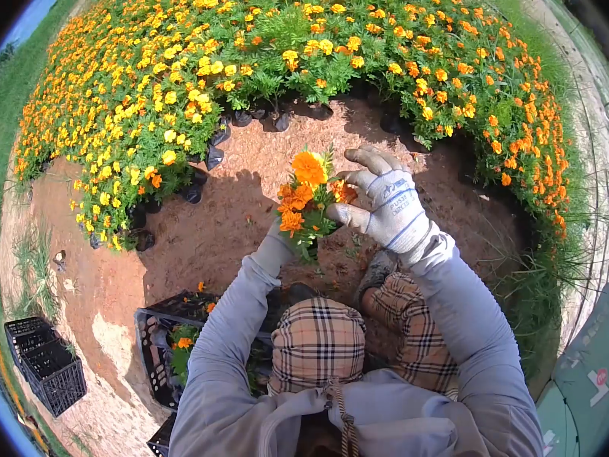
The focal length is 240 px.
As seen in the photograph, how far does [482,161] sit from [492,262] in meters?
0.409

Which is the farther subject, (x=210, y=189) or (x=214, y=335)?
(x=210, y=189)

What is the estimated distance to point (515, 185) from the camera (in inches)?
21.58

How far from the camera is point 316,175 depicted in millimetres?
246

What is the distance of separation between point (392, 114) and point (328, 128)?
227 mm

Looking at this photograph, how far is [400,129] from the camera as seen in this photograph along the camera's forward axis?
70.8 cm

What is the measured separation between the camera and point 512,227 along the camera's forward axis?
711 mm

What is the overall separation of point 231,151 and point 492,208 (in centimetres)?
106.1

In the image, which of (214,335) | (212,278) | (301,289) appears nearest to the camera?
(214,335)

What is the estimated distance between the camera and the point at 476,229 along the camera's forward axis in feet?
2.391

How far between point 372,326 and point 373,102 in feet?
2.573

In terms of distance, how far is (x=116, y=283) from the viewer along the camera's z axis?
80.7 cm

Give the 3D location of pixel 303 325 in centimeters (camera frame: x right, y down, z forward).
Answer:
(-0.1, 13.3, 30.5)

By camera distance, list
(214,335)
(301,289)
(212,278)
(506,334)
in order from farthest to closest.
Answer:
(212,278), (301,289), (214,335), (506,334)

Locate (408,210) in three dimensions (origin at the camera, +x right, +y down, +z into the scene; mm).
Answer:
(115, -20, 243)

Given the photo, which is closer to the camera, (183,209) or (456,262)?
(456,262)

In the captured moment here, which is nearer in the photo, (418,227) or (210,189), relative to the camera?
(418,227)

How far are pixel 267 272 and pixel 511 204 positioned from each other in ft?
3.437

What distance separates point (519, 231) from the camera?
2.250 feet

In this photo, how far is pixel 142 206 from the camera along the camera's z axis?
72.4 cm

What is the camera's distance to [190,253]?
77.8 cm

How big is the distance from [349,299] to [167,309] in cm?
57.6

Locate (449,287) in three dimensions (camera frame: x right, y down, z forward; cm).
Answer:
(16.9, 6.8, 23.2)
